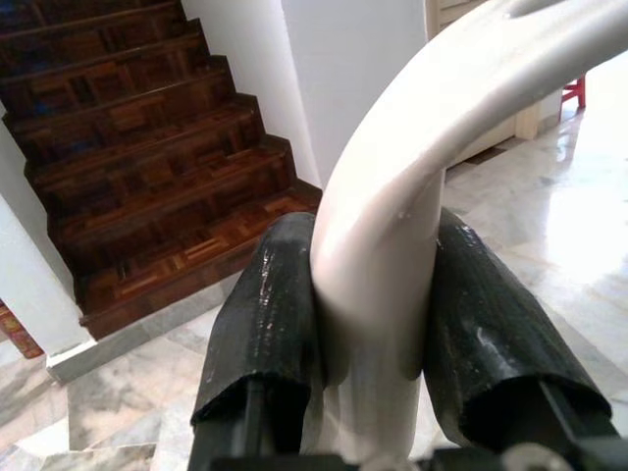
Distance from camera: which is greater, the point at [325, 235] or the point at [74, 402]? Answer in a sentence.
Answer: Of the two, the point at [325, 235] and the point at [74, 402], the farther is the point at [74, 402].
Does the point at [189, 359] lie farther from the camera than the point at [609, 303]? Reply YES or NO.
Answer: YES.
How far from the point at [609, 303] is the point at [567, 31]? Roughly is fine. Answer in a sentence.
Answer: The direct distance between the point at [567, 31] and the point at [609, 303] works out to 123 cm.
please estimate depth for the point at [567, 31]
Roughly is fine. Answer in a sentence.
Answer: The camera sees the point at [567, 31] at a depth of 6 cm.
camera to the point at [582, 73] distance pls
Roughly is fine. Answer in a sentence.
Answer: Along the camera's viewing axis, the point at [582, 73] is 6 cm out.
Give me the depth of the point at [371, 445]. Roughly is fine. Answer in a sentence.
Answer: The estimated depth of the point at [371, 445] from the camera is 8 cm.
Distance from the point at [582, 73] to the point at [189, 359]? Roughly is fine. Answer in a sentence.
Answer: The estimated distance from the point at [582, 73] to the point at [189, 359] is 128 cm.
